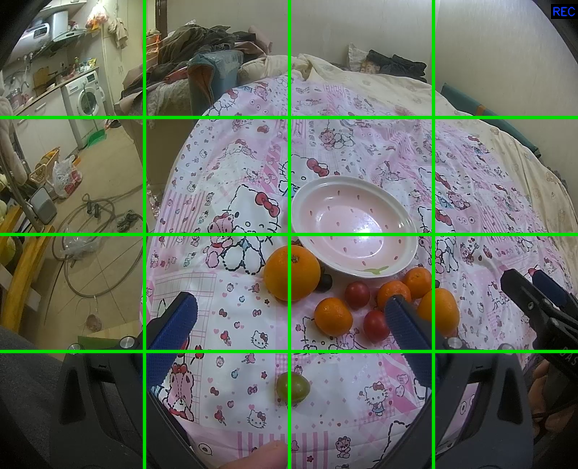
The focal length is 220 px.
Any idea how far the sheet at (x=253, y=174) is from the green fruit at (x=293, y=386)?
12.2 inches
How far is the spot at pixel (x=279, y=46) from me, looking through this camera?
44.8 inches
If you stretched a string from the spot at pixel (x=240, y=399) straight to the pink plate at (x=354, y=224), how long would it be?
11.3 inches
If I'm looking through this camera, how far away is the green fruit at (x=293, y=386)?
6.2 inches
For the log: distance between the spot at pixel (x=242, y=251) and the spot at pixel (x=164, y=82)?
28.6 inches
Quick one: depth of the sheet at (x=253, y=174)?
14.0 inches
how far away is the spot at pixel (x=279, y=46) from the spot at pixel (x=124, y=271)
63.9 inches
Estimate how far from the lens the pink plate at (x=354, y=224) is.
13.4 inches
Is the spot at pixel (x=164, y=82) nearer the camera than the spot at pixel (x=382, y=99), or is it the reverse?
the spot at pixel (x=164, y=82)
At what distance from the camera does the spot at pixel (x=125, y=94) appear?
23.1 inches
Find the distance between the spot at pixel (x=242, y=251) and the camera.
10.4 inches
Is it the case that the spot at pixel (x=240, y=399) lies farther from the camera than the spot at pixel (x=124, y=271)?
no
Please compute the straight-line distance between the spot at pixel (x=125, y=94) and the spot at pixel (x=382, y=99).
44.5 inches
